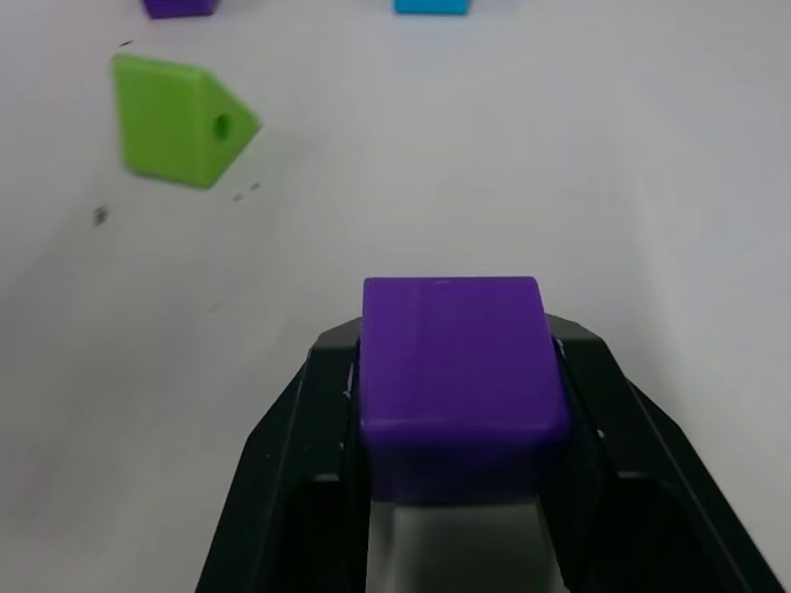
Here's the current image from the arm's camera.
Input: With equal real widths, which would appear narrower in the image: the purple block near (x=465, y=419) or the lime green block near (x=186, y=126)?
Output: the lime green block
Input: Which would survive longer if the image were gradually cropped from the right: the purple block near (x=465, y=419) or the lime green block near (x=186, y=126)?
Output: the lime green block
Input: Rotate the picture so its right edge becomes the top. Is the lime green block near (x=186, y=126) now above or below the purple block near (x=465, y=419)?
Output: below
